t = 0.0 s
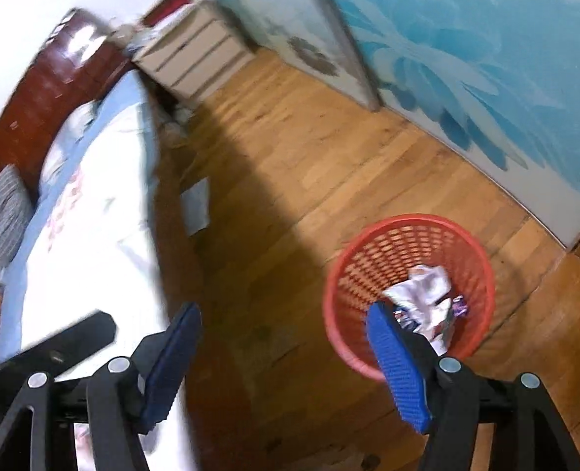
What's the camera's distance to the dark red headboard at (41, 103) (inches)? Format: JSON {"result_in": 59}
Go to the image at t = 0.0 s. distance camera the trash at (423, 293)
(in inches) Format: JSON {"result_in": 24}
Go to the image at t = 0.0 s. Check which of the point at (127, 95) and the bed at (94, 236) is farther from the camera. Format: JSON {"result": "point at (127, 95)"}
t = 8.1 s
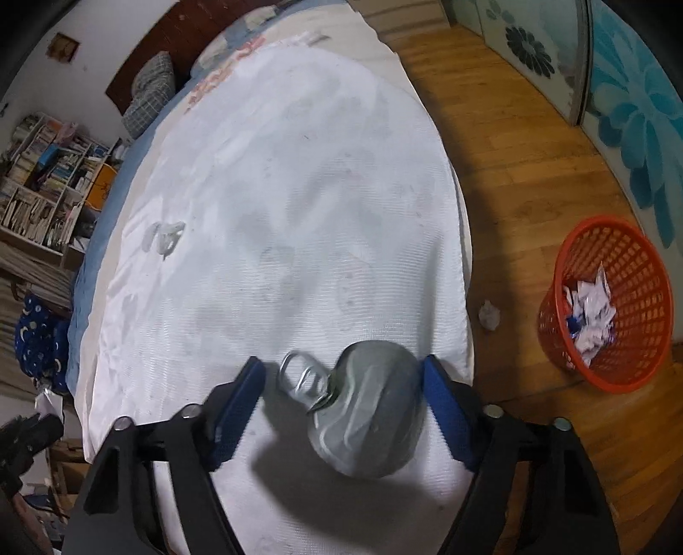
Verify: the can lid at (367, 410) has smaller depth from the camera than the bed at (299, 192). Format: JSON {"result": true}
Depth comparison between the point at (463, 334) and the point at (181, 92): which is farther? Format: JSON {"result": "point at (181, 92)"}
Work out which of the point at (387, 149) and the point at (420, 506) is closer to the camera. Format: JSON {"result": "point at (420, 506)"}
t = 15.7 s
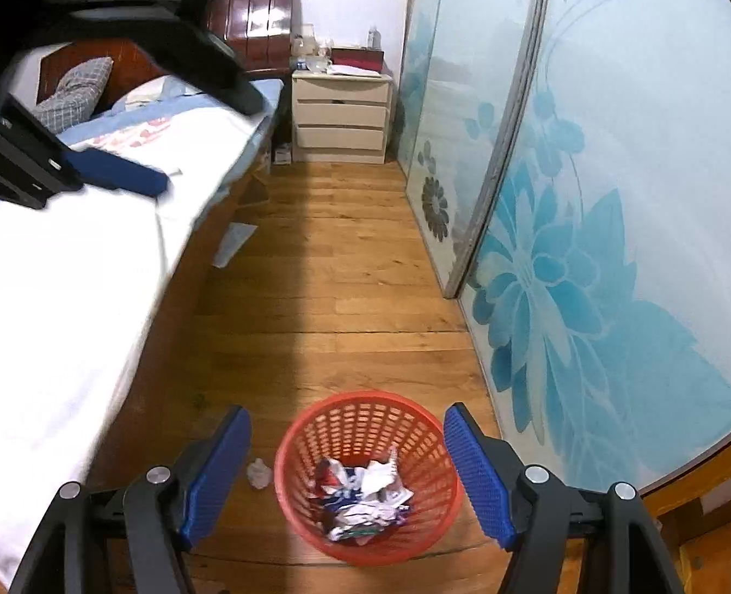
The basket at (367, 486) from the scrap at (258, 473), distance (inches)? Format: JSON {"result_in": 10}
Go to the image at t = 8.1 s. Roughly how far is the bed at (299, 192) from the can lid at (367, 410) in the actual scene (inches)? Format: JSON {"result_in": 5}
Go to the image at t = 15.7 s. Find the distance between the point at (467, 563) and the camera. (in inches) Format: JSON {"result_in": 22}
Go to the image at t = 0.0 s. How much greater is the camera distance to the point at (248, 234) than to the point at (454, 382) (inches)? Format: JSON {"result_in": 40}
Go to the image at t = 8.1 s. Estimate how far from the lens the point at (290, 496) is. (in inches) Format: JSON {"result_in": 4}
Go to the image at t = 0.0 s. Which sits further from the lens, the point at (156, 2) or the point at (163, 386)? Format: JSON {"result": "point at (156, 2)"}
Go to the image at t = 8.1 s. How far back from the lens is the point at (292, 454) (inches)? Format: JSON {"result_in": 4}
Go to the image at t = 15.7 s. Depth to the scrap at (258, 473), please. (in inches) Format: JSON {"result_in": 26}
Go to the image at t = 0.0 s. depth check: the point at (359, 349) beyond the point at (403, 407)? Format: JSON {"result": true}
